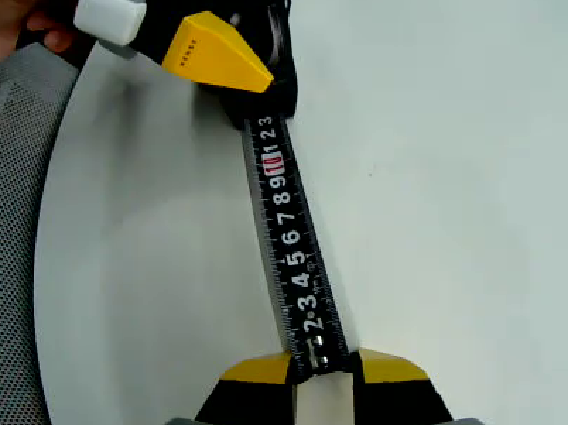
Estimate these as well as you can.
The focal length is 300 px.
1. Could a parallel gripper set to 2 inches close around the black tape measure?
yes
